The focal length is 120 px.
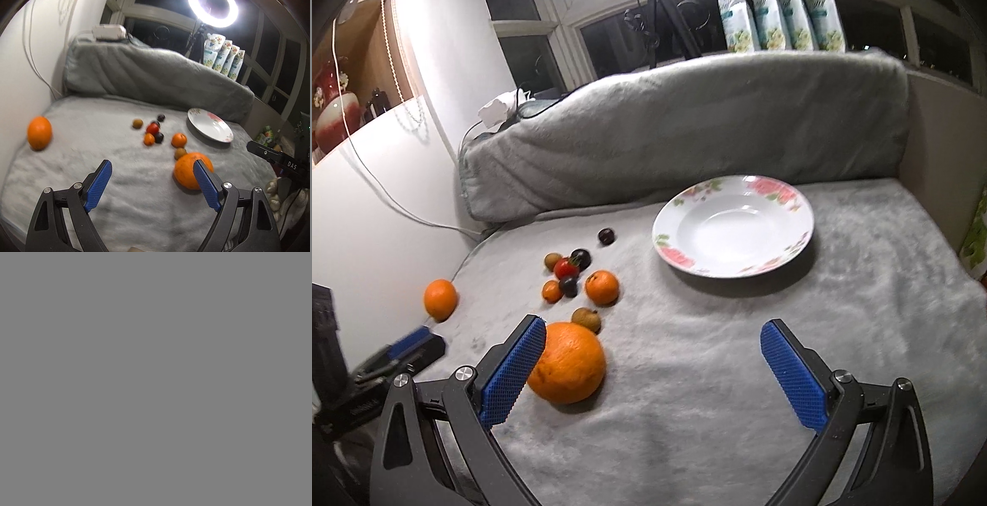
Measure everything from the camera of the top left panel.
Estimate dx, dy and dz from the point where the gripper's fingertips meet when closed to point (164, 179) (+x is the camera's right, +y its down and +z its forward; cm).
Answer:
(2.3, 5.9, 7.6)

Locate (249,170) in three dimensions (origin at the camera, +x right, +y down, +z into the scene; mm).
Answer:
(298, 130, 258)

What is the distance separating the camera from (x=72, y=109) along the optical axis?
0.973ft

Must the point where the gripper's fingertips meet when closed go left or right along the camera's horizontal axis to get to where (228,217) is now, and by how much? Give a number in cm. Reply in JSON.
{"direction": "right", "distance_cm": 4.3}

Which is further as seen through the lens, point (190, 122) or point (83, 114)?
point (190, 122)

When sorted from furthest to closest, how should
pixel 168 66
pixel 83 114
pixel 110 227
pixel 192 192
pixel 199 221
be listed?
pixel 168 66, pixel 83 114, pixel 192 192, pixel 199 221, pixel 110 227

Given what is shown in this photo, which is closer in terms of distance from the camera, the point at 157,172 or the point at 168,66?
the point at 157,172

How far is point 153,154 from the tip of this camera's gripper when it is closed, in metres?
0.124

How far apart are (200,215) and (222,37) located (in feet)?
2.359

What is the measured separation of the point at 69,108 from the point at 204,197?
0.416m

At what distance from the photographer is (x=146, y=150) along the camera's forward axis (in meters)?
0.256

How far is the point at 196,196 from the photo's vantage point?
0.608 ft

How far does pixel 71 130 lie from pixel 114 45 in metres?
0.280

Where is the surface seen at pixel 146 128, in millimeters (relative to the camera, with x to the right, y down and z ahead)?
(-15, -2, 293)

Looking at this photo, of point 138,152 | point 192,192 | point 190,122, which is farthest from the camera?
point 190,122

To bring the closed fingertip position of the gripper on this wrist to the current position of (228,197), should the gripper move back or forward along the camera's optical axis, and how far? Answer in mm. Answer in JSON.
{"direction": "back", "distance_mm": 72}

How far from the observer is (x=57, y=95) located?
30.6 centimetres

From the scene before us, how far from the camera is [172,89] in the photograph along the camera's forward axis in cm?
38.3

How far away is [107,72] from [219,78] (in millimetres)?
406

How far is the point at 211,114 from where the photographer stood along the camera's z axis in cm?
43.7

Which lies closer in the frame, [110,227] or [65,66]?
[110,227]

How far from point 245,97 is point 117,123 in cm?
57.1

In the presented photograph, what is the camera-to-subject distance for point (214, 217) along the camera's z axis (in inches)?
5.91

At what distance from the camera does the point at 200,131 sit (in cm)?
32.2

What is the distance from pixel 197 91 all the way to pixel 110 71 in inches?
12.12

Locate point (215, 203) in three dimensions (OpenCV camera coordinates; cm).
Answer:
(4.3, 5.1, 6.2)

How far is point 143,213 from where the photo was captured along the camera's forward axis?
146mm
